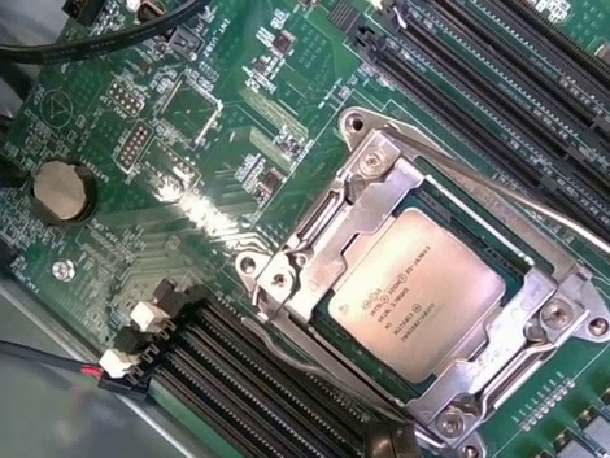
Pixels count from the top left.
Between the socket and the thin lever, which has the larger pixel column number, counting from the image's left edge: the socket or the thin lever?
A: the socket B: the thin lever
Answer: B
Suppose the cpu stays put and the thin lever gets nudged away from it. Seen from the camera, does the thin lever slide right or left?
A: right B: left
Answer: A
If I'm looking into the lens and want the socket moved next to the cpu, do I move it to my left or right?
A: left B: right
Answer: A
